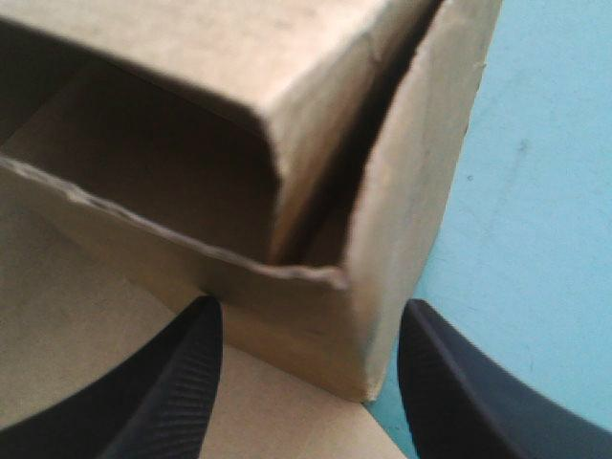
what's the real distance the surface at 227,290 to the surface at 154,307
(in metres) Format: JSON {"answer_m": 0.159}
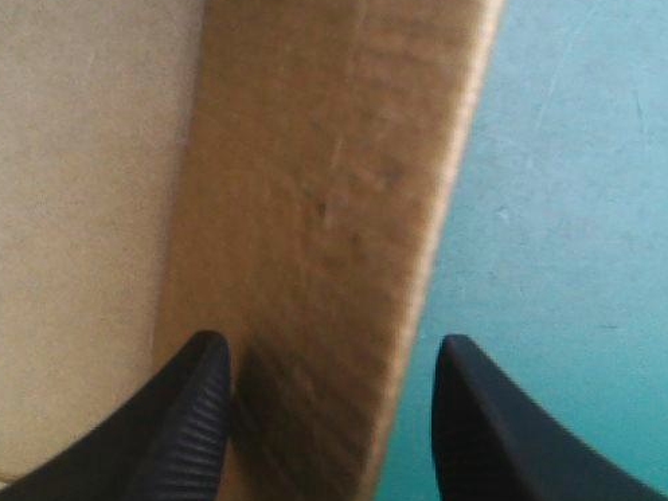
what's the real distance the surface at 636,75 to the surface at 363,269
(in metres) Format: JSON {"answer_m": 0.126}
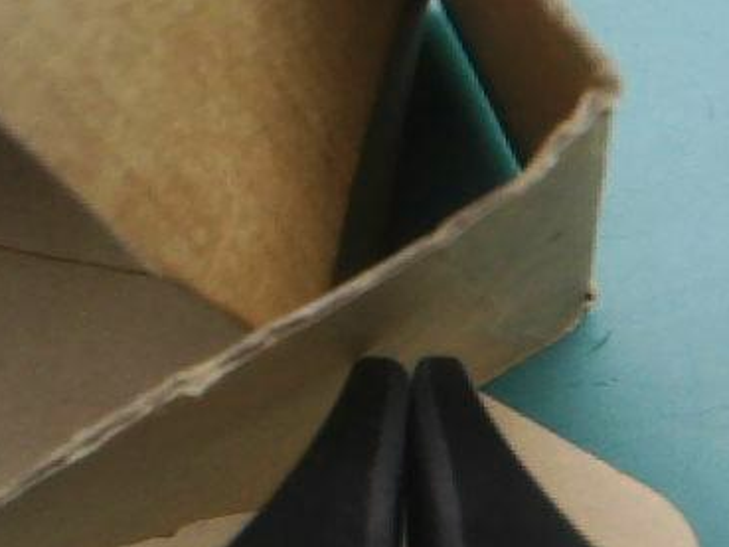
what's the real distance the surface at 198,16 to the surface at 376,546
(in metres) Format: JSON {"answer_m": 0.062}
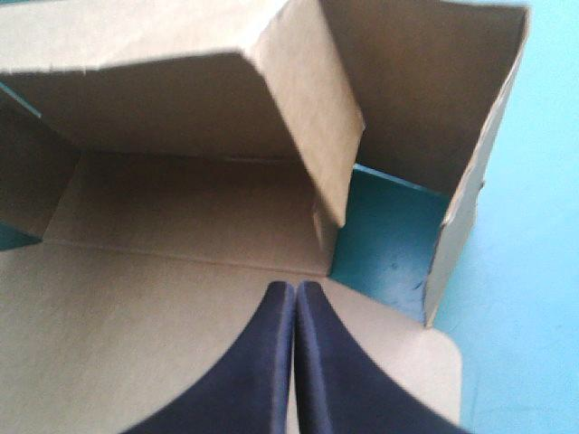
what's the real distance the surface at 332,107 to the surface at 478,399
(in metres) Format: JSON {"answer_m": 0.201}
